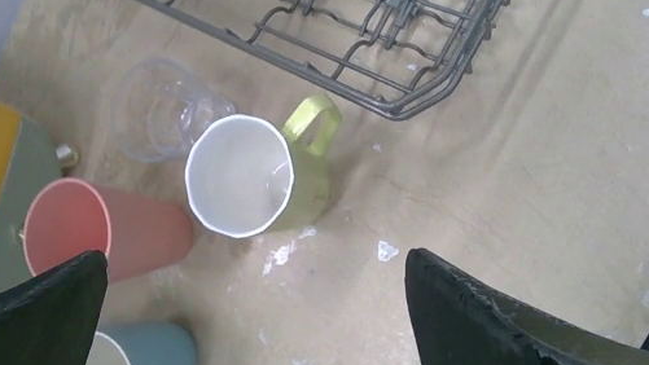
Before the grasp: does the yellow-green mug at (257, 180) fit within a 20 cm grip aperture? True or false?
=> true
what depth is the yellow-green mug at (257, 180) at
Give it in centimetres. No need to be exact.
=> Approximately 45 cm.
